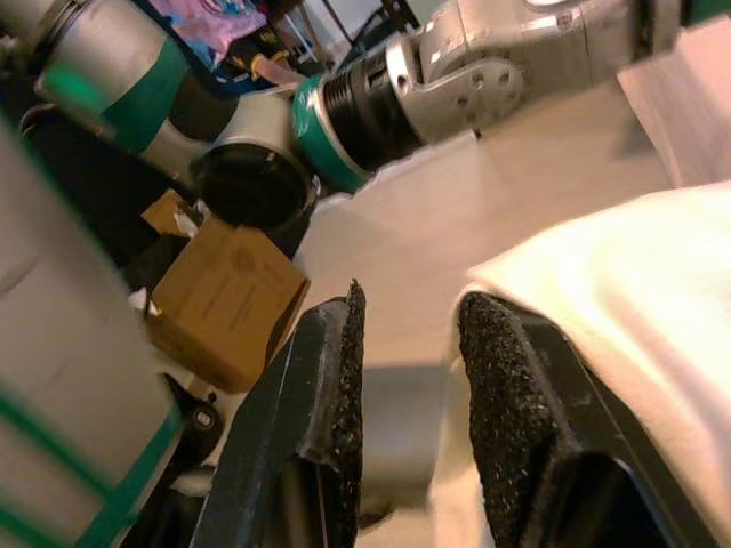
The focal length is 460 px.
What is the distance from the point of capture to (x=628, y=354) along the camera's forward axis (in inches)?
3.01

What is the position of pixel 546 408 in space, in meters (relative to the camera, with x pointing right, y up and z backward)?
(0.025, -0.019, -0.064)

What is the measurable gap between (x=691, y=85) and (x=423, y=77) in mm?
428

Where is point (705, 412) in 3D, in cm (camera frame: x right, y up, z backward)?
(5.0, -2.1, -6.8)

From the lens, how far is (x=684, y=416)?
69 mm

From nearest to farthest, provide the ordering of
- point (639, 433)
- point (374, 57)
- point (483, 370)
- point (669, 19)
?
point (639, 433) → point (483, 370) → point (669, 19) → point (374, 57)

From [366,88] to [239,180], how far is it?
85 millimetres

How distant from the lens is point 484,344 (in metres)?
0.09

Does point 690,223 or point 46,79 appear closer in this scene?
point 690,223

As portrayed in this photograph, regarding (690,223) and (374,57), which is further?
(374,57)

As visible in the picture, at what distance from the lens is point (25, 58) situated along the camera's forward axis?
0.718ft

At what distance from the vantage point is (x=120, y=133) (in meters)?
0.24

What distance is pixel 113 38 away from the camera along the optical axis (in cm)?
22.1

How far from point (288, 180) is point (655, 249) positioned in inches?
7.67

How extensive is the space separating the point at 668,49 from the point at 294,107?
0.18m

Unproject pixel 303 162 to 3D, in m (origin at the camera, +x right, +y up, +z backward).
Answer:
(-0.036, 0.060, -0.261)

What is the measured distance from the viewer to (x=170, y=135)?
245 millimetres

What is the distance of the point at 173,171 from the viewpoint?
260mm

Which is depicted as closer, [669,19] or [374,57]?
[669,19]

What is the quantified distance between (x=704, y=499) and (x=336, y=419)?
53mm

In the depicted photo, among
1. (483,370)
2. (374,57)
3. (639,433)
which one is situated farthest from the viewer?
(374,57)

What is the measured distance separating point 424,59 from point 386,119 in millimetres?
34

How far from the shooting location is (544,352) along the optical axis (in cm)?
7.0
